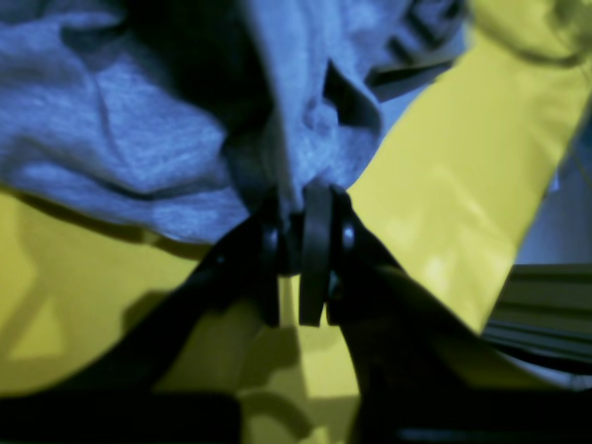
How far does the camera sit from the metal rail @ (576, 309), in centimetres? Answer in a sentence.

The range from the camera to the metal rail @ (576, 309) is 25.0 centimetres.

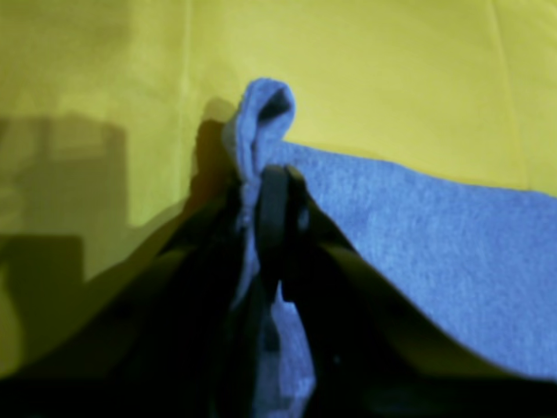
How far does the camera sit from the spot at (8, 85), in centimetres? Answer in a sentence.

The range from the camera to the spot at (8, 85) is 9.6 centimetres.

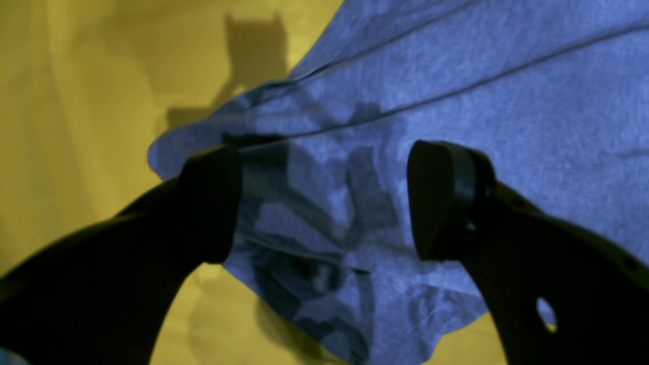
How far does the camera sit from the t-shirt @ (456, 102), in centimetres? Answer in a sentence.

The range from the camera to the t-shirt @ (456, 102) is 17.5 centimetres.

